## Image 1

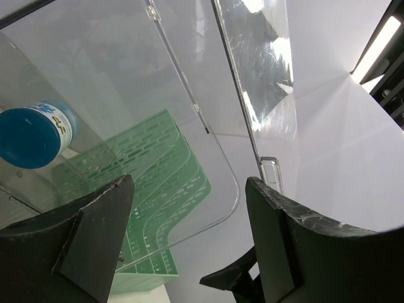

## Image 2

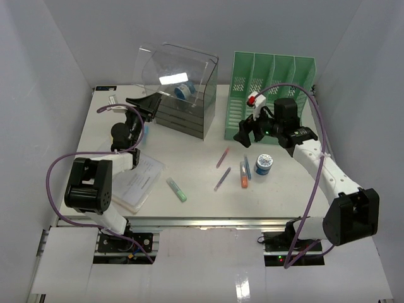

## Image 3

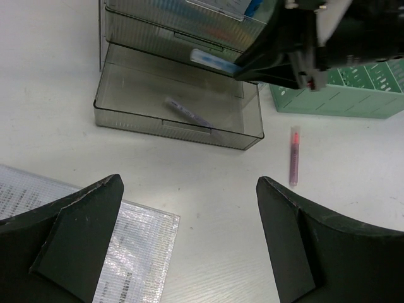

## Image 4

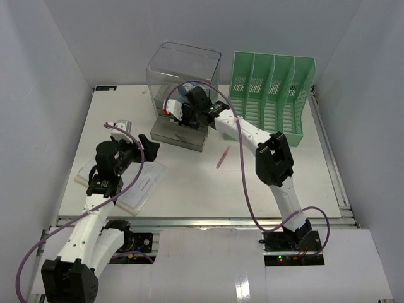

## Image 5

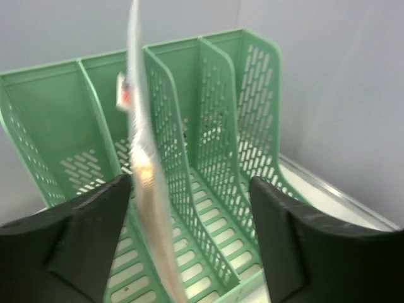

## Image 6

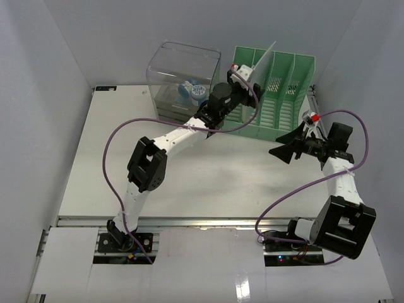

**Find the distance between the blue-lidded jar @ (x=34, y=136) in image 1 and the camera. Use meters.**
0.251 m

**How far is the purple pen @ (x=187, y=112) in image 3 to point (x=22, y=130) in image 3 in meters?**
0.230 m

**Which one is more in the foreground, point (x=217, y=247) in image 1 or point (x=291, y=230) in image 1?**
Point (x=291, y=230) in image 1

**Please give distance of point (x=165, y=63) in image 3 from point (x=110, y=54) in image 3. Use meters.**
0.091 m

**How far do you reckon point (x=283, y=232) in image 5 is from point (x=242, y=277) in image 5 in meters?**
0.332 m

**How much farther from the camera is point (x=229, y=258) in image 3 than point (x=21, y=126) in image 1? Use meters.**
0.091 m

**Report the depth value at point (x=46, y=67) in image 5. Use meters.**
0.262 m

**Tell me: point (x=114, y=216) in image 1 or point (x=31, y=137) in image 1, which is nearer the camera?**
Point (x=114, y=216) in image 1

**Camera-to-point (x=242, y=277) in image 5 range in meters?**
0.377 m

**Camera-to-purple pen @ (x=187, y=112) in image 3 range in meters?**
0.406 m

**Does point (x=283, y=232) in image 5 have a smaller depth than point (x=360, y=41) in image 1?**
Yes

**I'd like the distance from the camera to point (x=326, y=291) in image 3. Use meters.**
0.072 m

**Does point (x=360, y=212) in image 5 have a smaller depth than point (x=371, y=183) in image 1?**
Yes

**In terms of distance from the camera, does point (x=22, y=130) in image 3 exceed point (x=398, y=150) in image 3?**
No

